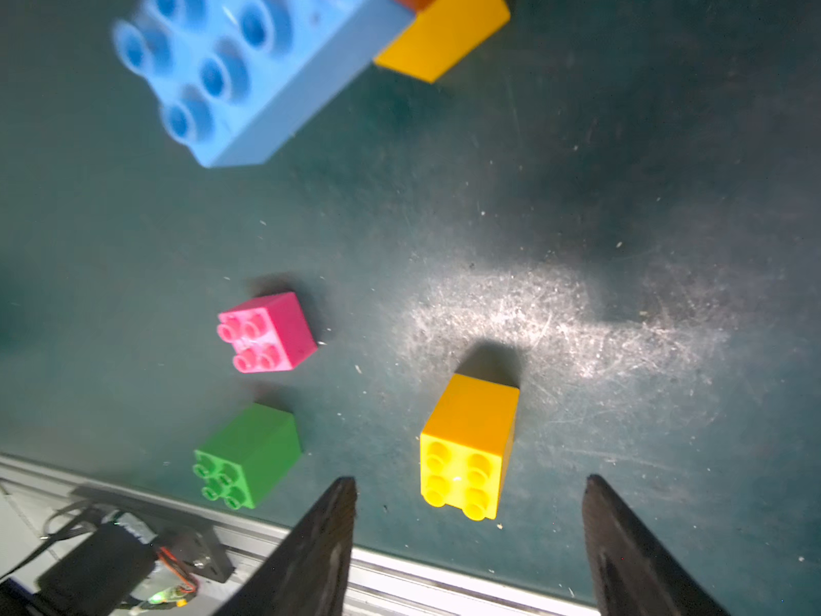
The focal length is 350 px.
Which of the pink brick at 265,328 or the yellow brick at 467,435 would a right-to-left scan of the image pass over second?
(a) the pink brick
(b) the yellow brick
a
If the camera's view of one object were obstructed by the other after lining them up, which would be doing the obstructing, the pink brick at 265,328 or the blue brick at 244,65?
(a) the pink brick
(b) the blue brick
b
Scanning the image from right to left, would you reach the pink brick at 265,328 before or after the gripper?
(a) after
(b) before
a
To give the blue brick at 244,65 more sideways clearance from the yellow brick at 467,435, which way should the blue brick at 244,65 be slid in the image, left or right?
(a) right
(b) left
b
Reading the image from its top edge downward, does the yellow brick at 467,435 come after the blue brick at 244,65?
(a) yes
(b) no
a
